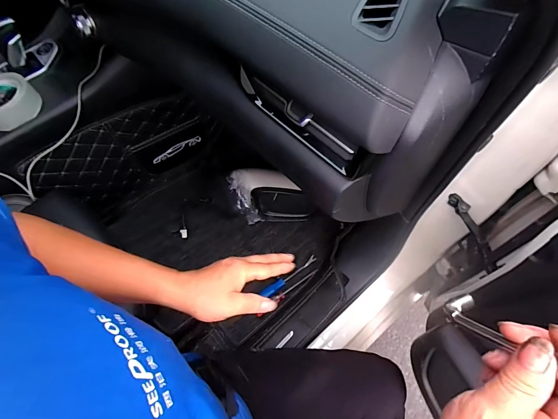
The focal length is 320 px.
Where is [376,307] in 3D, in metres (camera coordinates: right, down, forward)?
(0.227, 0.230, 0.770)

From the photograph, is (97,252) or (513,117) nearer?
(97,252)

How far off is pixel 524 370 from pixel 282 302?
0.631 m

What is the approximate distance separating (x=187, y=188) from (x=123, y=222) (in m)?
0.196

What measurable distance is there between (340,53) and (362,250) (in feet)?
1.834

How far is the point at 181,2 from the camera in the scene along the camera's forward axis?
14.37 inches

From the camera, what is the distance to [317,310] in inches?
29.04

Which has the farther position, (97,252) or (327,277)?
(327,277)

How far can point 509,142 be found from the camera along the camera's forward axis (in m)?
0.421

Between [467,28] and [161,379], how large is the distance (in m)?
0.353

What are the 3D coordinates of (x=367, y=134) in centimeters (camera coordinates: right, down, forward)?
(7.3, -6.2, 27.2)

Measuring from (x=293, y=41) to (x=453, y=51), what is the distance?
13.4cm

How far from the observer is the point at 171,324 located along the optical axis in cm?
74.6

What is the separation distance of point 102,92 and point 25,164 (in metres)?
0.221

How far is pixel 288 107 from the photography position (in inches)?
13.69

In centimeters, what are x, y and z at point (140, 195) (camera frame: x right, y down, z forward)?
(-41.8, -4.1, 95.8)

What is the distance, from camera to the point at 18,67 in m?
0.737

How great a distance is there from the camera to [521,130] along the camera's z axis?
40.0 cm

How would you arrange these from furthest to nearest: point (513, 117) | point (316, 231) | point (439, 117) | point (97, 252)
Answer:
point (316, 231) → point (513, 117) → point (97, 252) → point (439, 117)

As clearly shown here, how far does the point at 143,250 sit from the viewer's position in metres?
0.843

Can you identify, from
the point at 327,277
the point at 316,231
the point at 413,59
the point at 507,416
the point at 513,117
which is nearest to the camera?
the point at 507,416

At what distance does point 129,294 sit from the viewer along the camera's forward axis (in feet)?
1.165

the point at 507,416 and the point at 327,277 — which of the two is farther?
the point at 327,277
